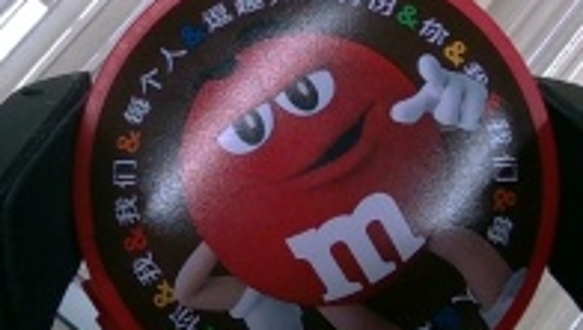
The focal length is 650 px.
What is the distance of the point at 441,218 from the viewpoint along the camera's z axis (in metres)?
0.081

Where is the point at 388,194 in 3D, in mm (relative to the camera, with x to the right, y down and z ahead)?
(12, 4, 81)

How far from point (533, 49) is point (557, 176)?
11.7 centimetres

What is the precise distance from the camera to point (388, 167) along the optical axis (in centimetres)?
8.1

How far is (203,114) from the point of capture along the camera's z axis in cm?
8.1

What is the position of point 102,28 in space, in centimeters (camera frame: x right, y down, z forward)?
(-5.3, -3.8, 17.5)

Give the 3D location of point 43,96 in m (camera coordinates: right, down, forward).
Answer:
(-0.035, -0.010, 0.089)

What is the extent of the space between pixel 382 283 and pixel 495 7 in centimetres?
13.2

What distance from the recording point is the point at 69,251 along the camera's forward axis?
85 millimetres

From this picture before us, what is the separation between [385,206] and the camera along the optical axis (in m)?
0.081

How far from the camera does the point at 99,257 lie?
0.082 meters

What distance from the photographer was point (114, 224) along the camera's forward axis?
0.267ft

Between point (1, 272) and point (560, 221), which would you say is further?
point (560, 221)

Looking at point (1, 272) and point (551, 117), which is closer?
point (1, 272)

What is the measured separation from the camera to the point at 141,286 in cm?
8.1

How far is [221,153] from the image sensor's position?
8.1 centimetres

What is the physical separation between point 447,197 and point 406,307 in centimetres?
1.4

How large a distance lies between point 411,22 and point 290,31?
1.6 cm

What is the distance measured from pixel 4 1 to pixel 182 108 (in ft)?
0.391

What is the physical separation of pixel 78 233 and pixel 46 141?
1.3 centimetres
